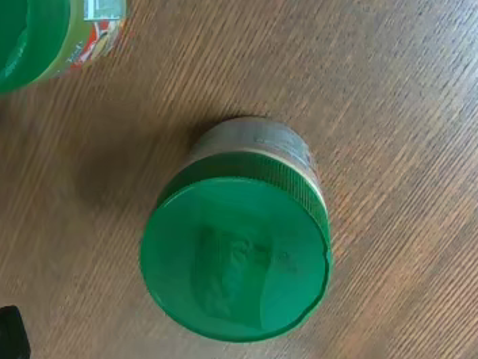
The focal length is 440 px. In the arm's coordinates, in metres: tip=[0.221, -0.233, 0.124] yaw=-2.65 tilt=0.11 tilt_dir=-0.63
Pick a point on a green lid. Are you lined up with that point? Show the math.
Green lid: pixel (236, 256)
Where the gripper would land: (269, 225)
Error right in the image ~ -0.011 m
Error up in the image ~ -0.012 m
Image right, in the arm's axes = (cos(yaw), sin(yaw)) = (cos(-2.65), sin(-2.65)) = (-0.882, -0.472)
Image up, in the arm's axes = (-sin(yaw), cos(yaw)) = (0.472, -0.882)
Move = error right * image right + error up * image up = -0.011 * (-0.882, -0.472) + (-0.012) * (0.472, -0.882) = (0.004, 0.016) m
Target = tip + move = (0.221, -0.233) + (0.004, 0.016) = (0.225, -0.217) m
Length of the move = sqrt(0.004**2 + 0.016**2) = 0.016 m
Lined up (within 0.02 m)? 0.016 < 0.02, so yes
